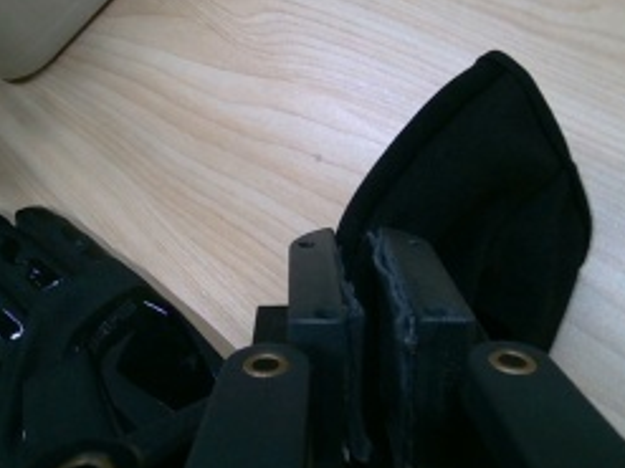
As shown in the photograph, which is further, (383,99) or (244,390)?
(383,99)

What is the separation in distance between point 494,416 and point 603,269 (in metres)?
0.15

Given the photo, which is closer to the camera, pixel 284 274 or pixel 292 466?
pixel 292 466

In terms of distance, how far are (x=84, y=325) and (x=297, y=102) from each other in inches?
5.19

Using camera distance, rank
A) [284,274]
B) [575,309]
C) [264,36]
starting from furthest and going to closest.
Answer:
[264,36], [284,274], [575,309]

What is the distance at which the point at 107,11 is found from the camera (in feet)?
1.00

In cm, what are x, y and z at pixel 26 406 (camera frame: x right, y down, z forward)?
(-11.1, 6.7, 21.0)

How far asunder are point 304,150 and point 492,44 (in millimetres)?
92

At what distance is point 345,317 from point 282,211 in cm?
15.5

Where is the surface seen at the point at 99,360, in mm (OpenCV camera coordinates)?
(-81, 48, 207)

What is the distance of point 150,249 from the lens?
239 millimetres

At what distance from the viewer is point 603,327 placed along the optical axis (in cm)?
18.4

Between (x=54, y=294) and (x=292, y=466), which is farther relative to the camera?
(x=54, y=294)

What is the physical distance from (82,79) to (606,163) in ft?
0.83

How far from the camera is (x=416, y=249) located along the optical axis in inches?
3.79

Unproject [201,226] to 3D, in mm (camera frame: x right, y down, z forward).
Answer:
(-48, -3, 237)

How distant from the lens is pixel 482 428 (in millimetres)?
65

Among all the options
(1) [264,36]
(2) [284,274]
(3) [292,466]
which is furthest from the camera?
(1) [264,36]

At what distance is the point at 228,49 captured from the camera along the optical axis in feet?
0.89

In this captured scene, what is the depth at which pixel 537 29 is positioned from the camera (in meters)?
0.23

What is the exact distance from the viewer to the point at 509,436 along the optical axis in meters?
0.06

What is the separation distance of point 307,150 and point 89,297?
10.9 centimetres

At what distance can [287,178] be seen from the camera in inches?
9.28
